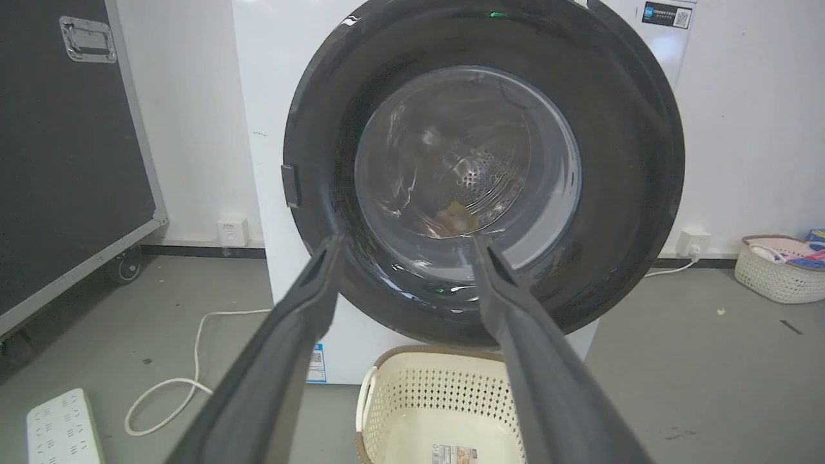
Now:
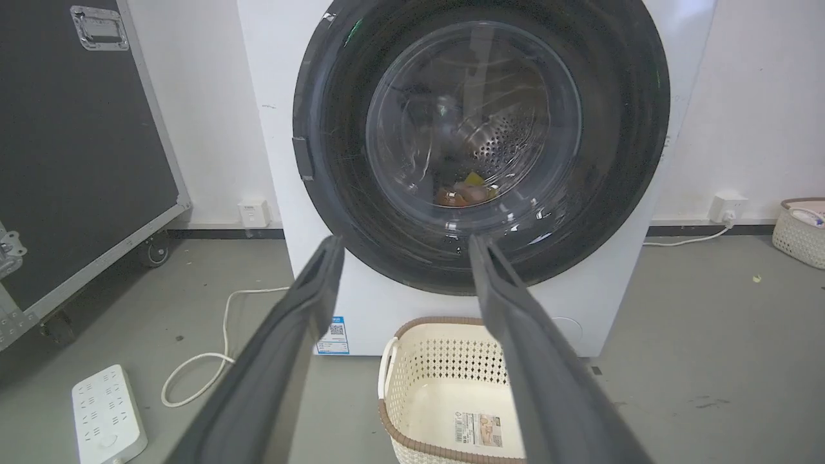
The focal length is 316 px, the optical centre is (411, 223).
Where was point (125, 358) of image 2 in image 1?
[86, 382]
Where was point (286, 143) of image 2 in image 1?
[274, 168]
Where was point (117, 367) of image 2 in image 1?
[79, 391]
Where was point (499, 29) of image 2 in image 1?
[489, 75]
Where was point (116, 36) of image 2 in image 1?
[105, 48]
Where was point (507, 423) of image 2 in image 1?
[484, 454]
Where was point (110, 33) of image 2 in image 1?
[98, 45]
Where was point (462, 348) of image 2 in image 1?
[441, 378]
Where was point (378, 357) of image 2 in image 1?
[356, 386]
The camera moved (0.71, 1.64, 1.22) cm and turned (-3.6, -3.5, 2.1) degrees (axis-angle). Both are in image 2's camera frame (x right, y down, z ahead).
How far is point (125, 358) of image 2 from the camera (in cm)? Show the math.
Same point in image 1: (86, 382)
Lens distortion: too large to triangulate
Depth by eye ≈ 72.4 cm
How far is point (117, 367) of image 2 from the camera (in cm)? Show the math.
Same point in image 1: (79, 391)
Lens distortion: too large to triangulate
Depth by eye ≈ 66.9 cm
